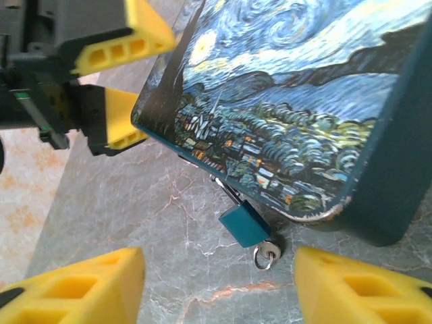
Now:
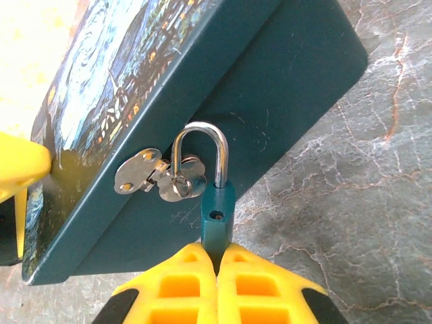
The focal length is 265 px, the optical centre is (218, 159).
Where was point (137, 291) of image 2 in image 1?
on the gripper
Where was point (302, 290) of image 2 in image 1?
on the gripper
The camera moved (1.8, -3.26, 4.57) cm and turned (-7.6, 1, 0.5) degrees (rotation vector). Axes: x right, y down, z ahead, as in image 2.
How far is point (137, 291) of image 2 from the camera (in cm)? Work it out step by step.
Match in image 1: it moves with the camera, so can't triangulate
Estimated depth ≈ 6.3 cm
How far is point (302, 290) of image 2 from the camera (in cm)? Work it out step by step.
Match in image 1: it moves with the camera, so can't triangulate
Estimated depth ≈ 6.3 cm
